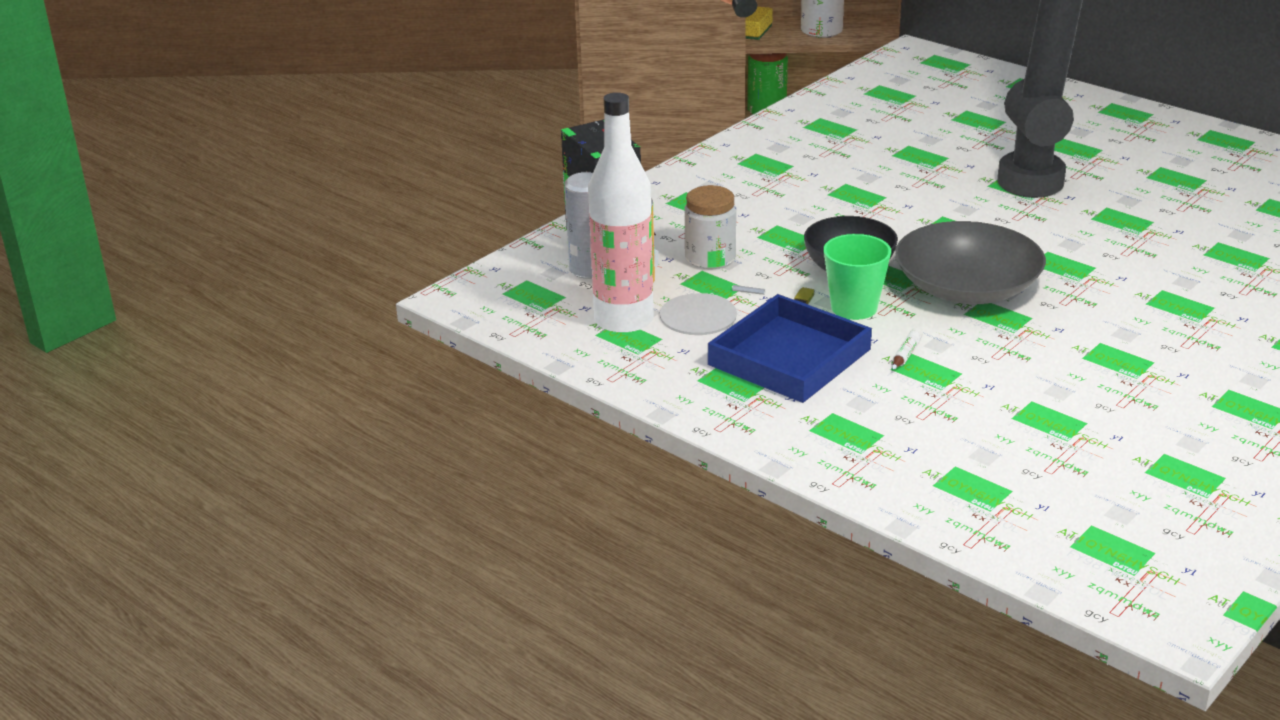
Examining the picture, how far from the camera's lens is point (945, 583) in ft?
5.54

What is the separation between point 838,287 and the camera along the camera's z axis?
2063mm

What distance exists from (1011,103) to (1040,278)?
31.0cm

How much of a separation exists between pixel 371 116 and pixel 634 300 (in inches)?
121.72

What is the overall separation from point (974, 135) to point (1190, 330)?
0.61m

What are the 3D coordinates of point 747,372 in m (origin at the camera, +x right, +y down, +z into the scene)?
(0.128, 0.015, 1.965)

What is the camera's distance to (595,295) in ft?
6.79

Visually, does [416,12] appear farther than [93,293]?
Yes

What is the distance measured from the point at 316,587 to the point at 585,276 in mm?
1213

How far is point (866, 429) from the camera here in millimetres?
1881

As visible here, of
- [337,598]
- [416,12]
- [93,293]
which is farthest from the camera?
[416,12]

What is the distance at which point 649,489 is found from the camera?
335.9cm

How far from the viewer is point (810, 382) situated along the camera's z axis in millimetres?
1926

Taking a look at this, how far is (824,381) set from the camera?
1.95 metres

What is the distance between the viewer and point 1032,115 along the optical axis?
2287 mm

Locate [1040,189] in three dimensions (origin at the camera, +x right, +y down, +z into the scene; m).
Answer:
(0.569, -0.242, 2.344)

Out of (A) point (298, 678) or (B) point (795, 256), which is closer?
(B) point (795, 256)
